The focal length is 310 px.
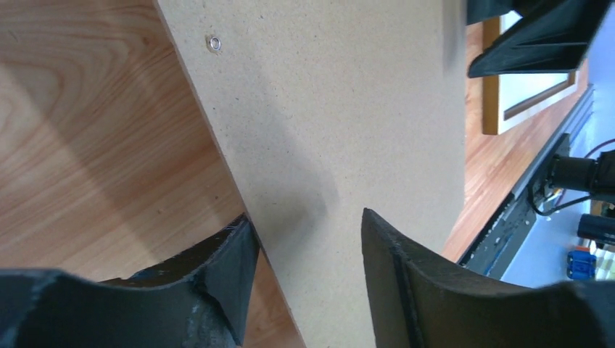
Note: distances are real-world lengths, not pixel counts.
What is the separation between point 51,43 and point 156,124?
0.056m

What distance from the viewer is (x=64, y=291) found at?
3.6 cm

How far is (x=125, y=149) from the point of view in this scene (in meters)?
0.169

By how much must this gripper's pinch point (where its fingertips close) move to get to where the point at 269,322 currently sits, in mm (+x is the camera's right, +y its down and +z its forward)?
(-33, 99, 100)

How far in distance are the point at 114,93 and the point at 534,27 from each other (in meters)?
0.287

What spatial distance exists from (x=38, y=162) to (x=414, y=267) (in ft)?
0.568

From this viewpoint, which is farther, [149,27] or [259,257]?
[259,257]

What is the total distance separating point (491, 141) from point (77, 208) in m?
0.475

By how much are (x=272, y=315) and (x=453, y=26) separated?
0.302 m

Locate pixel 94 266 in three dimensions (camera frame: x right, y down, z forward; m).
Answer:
(-0.119, 0.049, 0.168)

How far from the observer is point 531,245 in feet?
2.035

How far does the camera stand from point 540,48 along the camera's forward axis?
24.8 centimetres

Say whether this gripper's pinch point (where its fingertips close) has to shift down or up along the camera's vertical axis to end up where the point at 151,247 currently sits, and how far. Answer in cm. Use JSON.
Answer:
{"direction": "down", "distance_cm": 2.5}

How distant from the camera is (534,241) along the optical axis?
63.5 centimetres

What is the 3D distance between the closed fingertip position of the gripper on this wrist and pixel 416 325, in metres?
0.082

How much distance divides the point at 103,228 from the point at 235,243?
0.112m

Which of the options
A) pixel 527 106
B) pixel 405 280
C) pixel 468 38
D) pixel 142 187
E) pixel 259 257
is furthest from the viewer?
pixel 527 106

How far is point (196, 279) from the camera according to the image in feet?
0.227

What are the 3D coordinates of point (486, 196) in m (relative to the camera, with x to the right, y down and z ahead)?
(0.257, 0.030, 0.463)

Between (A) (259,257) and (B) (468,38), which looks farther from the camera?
(B) (468,38)

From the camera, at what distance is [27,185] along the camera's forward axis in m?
0.146

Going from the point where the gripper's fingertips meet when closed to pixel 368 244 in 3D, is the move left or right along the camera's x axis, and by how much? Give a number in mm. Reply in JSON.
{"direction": "right", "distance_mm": 25}

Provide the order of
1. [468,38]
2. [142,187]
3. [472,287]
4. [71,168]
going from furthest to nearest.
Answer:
[468,38]
[142,187]
[71,168]
[472,287]

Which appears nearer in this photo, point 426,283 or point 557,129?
point 426,283

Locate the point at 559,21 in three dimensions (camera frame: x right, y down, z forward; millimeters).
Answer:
(183, -116, 230)

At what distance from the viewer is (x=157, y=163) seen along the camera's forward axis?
180 mm

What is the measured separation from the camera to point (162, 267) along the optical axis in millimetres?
79
